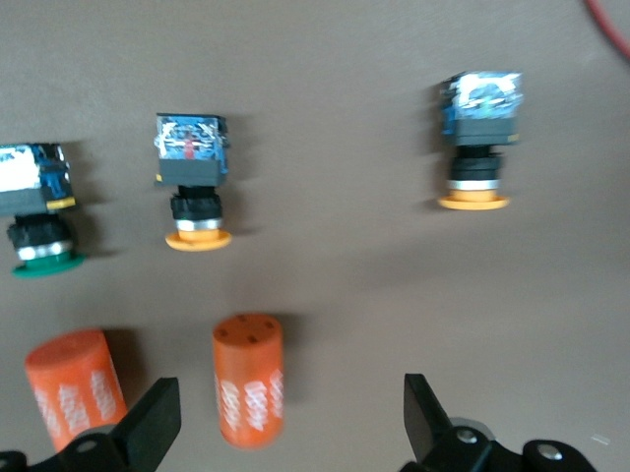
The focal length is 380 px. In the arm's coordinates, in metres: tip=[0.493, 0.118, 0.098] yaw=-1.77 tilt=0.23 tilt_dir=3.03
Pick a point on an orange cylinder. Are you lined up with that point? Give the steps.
Orange cylinder: pixel (246, 339)
Spot straight below the gripper: (299, 280)
Offset right in the picture ≈ -0.035 m
Offset up in the picture ≈ -0.025 m
Picture right, in the arm's axes = (cos(yaw), sin(yaw)) = (cos(-1.77), sin(-1.77)) = (-0.198, -0.980)
Picture up, in the arm's axes = (-sin(yaw), cos(yaw)) = (0.980, -0.198)
Move = offset right * picture right + offset up * picture up = -0.035 * (-0.198, -0.980) + (-0.025) * (0.980, -0.198) = (-0.018, 0.039) m
Target = tip + move = (0.493, 0.118) + (-0.018, 0.039) = (0.475, 0.157) m
Length of the move = sqrt((-0.018)^2 + 0.039^2) = 0.043 m
Lined up (within 0.02 m)? 0.043 >= 0.02, so no
